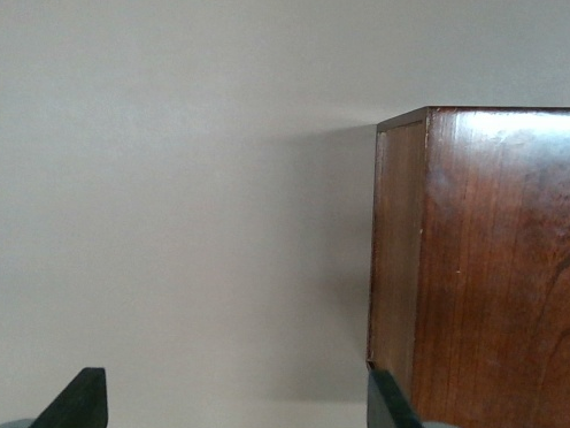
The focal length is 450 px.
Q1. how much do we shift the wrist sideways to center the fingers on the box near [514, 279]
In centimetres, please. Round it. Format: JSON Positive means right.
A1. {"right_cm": 24}

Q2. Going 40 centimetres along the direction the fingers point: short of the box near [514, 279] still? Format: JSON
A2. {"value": false}

